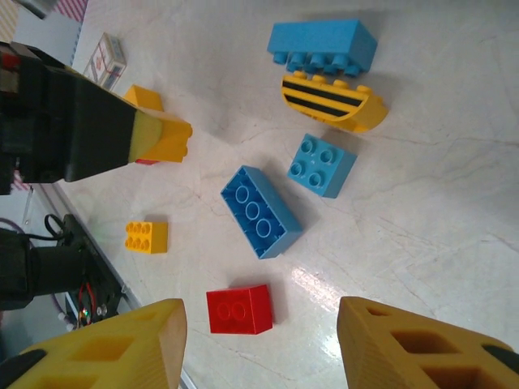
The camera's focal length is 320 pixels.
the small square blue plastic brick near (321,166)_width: 3.5 centimetres.
